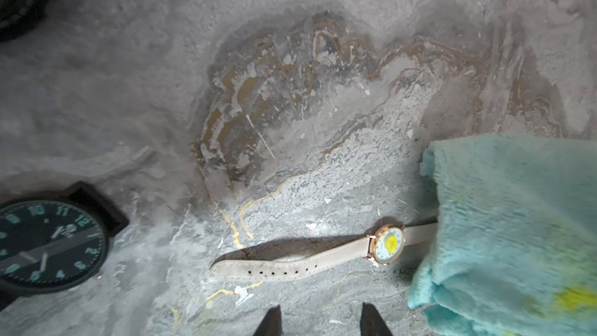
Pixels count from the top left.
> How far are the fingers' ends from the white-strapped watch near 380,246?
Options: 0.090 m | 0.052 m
0.090 m
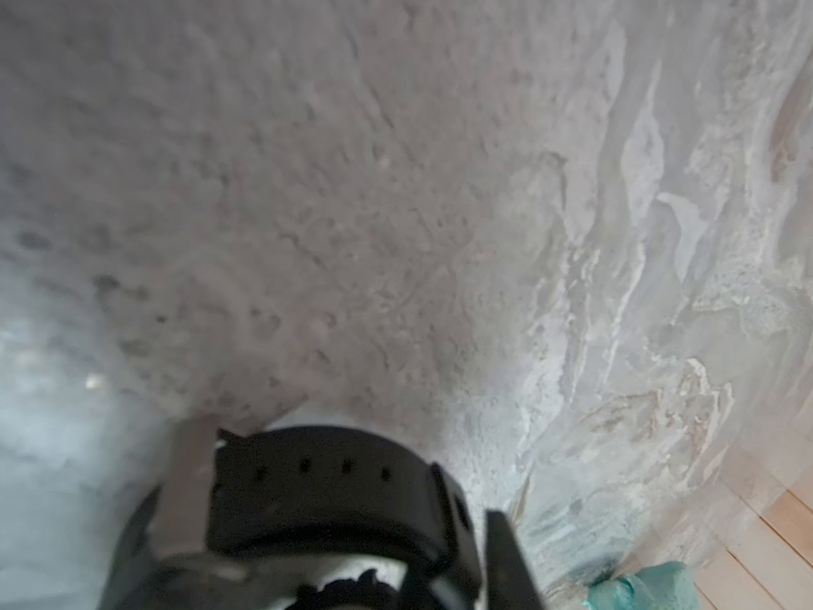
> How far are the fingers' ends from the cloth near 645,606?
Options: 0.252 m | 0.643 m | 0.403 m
0.252 m
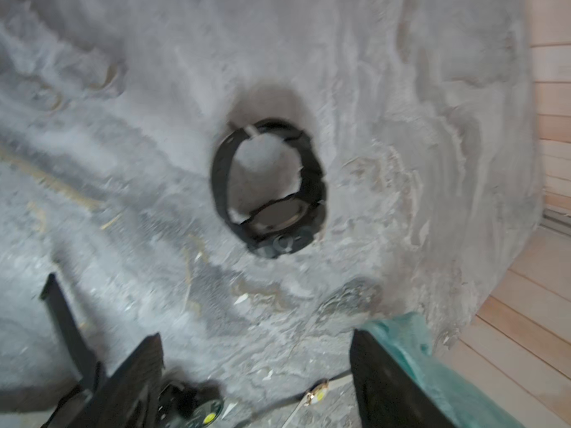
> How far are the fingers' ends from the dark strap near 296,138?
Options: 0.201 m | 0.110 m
0.110 m
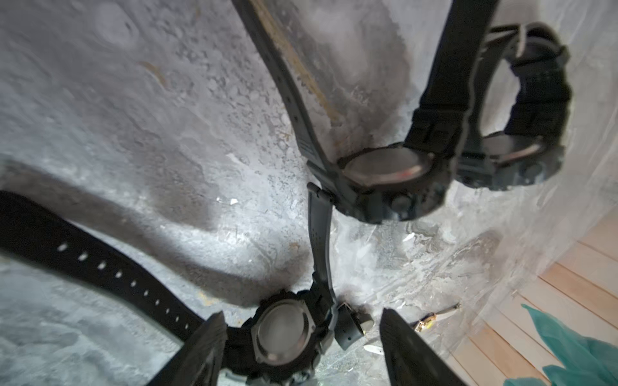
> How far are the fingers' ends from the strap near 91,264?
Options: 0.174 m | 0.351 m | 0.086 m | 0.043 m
0.086 m
